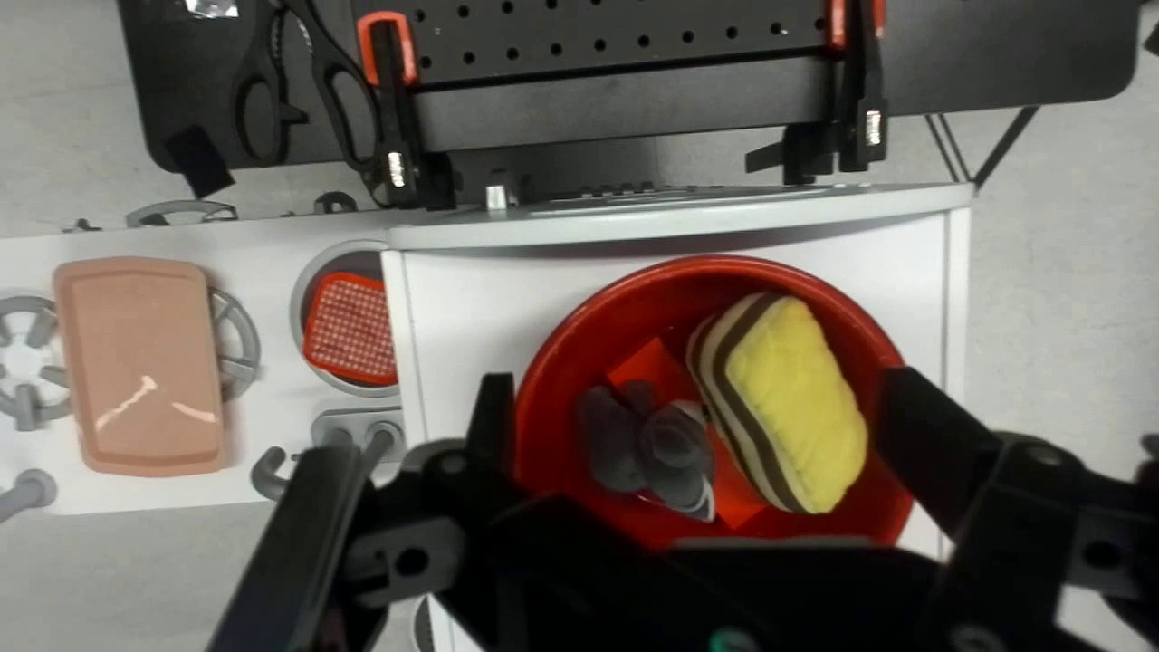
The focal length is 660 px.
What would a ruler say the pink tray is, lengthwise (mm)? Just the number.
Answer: 227
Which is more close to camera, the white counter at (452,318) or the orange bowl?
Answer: orange bowl
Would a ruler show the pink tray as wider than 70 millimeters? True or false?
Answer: True
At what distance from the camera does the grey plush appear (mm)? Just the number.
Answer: 252
